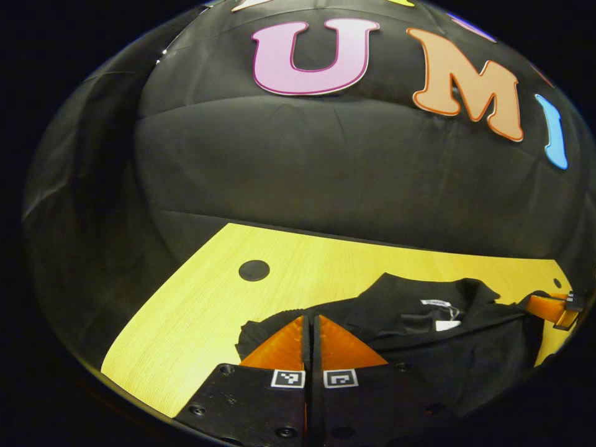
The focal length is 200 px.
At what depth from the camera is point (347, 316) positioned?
0.208 m

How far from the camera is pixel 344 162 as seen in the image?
1.136 ft

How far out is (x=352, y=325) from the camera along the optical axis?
193mm

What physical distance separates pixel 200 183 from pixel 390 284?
1.573 feet

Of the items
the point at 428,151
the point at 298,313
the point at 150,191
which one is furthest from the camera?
the point at 150,191

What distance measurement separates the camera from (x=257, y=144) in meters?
0.367

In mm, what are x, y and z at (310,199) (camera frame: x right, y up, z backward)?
(25, 57, -406)

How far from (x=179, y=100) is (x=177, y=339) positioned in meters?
0.592

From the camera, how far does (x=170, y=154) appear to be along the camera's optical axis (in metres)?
0.423

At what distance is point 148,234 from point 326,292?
0.645 metres

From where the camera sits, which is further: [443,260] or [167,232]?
[167,232]

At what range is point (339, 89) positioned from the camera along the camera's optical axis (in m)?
0.277

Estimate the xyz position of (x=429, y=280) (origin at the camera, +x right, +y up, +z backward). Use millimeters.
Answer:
(218, -109, -263)

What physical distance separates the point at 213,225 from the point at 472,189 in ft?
2.127

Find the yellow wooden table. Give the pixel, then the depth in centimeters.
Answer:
(196,310), 22.1 centimeters

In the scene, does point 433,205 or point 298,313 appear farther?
point 433,205

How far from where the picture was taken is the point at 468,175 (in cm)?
28.1

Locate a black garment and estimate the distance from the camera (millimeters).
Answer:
(413, 329), 172 millimeters

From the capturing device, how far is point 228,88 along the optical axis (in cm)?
32.2
